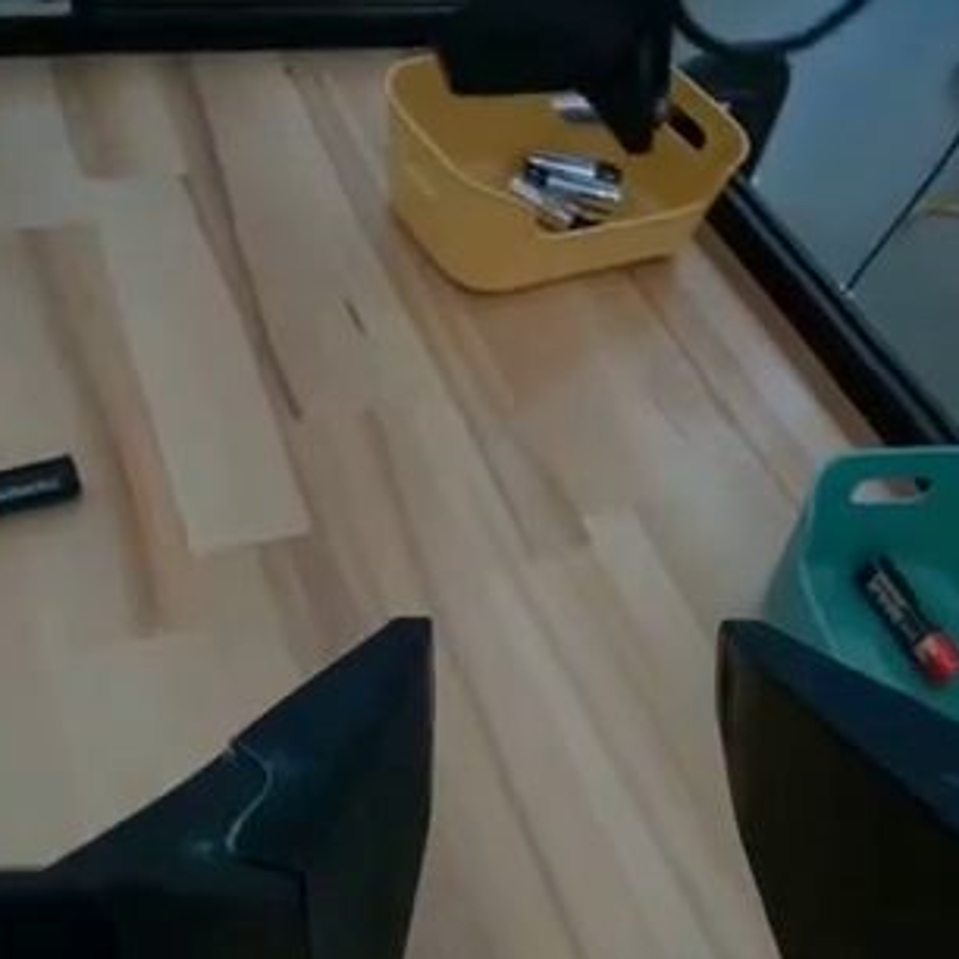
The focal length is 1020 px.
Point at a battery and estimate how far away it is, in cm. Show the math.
Pixel: (885, 590)
Edges: (867, 566), (953, 678)
Span in pixels = √((953 - 867)² + (678 - 566)²) = 141 px
Actual span ≈ 4.8 cm
Depth = focal length · actual span / span in pixels = 1020 · 4.8 / 141 = 34.7 cm
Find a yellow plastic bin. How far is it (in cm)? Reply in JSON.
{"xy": [481, 236], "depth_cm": 42.1}
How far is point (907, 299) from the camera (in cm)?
201.5
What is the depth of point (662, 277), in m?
0.48
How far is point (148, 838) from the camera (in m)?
0.06
